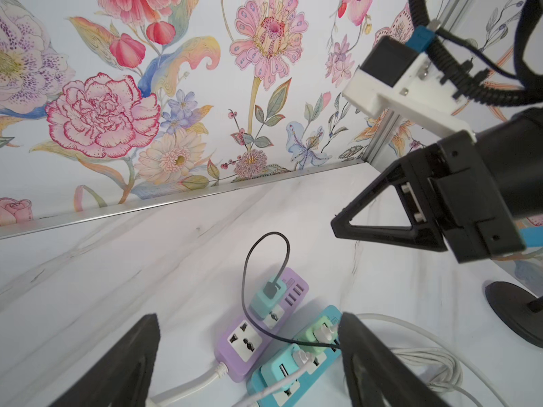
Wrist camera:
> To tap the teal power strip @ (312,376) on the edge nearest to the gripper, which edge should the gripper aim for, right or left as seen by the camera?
left
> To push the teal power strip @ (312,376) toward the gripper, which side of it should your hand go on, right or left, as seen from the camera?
right
